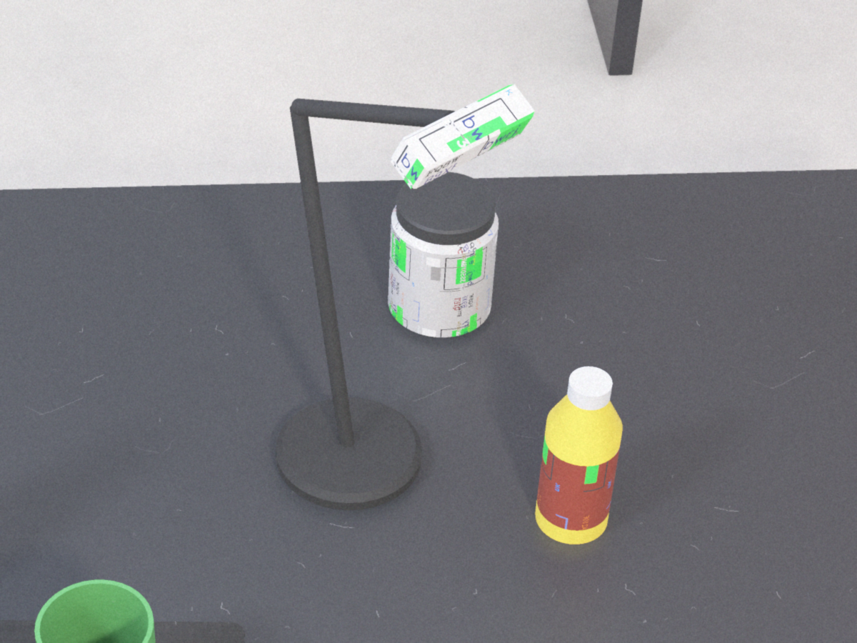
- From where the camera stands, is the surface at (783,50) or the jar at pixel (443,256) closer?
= jar at pixel (443,256)
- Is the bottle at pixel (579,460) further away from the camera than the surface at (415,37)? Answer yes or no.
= no
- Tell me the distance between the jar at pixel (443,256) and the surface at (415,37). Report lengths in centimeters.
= 154
